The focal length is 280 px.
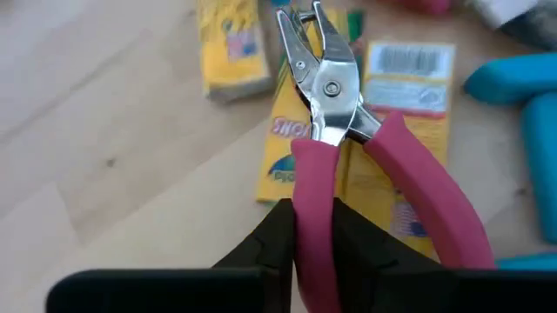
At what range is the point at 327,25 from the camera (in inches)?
4.29

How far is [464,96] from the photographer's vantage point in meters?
0.130

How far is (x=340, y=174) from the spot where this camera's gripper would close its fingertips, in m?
0.020

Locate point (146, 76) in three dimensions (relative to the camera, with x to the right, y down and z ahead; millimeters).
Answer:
(-78, -49, 164)

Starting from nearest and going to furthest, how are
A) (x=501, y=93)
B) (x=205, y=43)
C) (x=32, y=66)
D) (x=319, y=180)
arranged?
(x=319, y=180)
(x=501, y=93)
(x=205, y=43)
(x=32, y=66)

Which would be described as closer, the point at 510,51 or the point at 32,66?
the point at 510,51

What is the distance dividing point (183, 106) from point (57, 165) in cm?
8.2

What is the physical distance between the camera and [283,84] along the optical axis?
0.132 meters

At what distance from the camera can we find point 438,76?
0.118 m

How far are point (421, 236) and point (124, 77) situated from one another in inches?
6.90

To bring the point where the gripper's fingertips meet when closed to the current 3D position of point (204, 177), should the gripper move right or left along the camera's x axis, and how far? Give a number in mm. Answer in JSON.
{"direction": "left", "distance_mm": 49}

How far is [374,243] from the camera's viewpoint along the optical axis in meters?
0.069

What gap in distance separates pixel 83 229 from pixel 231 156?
9.0cm

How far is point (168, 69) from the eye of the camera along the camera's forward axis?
0.162m

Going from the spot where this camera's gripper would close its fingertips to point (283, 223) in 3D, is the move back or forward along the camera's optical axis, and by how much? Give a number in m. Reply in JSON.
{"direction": "back", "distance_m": 0.027}

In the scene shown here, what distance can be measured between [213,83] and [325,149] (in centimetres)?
7.1

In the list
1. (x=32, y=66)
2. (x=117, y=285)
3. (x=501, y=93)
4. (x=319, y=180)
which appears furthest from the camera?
(x=32, y=66)

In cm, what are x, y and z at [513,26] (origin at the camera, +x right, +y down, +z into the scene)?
(10.4, -5.9, 12.5)

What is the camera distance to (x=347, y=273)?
0.077 metres

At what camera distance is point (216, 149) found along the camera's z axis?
0.146 m

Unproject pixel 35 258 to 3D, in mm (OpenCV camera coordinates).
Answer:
(-133, 54, 150)

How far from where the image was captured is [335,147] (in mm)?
93

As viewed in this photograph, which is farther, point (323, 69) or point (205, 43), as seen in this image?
point (205, 43)

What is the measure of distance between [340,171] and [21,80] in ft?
0.689

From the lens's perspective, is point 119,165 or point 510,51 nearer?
point 510,51

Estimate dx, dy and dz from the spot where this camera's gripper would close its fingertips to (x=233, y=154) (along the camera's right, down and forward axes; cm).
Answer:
(-3.4, -2.2, 3.4)

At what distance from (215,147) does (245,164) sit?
1.9cm
